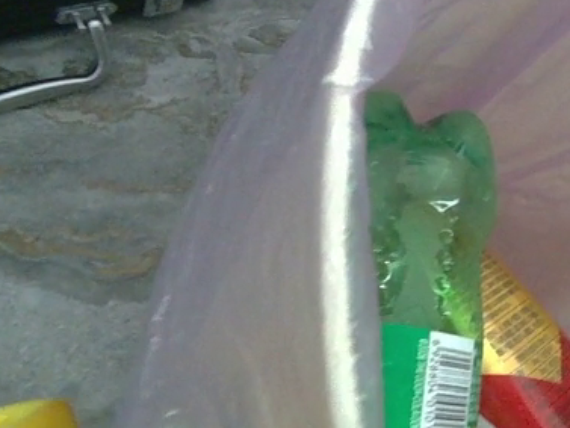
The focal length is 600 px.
Operator: Next: the point at (6, 286) or the green bottle at (430, 315), which is closer to the camera?
1. the green bottle at (430, 315)
2. the point at (6, 286)
Robot: 1.
Operator: Is the point at (188, 79) in excess of 0.21 m from the lens?
1. No
2. Yes
Robot: 2.
Operator: I'm trying to figure out if the point at (58, 389) or the point at (235, 47) is closer to the camera. Which?
1. the point at (58, 389)
2. the point at (235, 47)
Robot: 1.
Operator: Let me know the depth of the point at (424, 324).
1. 0.10 m
2. 0.07 m
3. 0.16 m
Robot: 3.
Operator: How far would I have to move to get from the green bottle at (430, 315) to the point at (6, 286) in a straight line?
1. 0.49 m
2. 0.13 m
3. 0.25 m
4. 0.95 m
Robot: 3.
Operator: What distance is there between the point at (235, 47) and the point at (514, 342)?
1. 0.67 m
2. 1.45 m
3. 0.14 m
4. 0.31 m
Robot: 4.
Operator: Camera distance of the point at (514, 342)?
1. 0.19 m
2. 0.40 m
3. 0.28 m
Robot: 1.
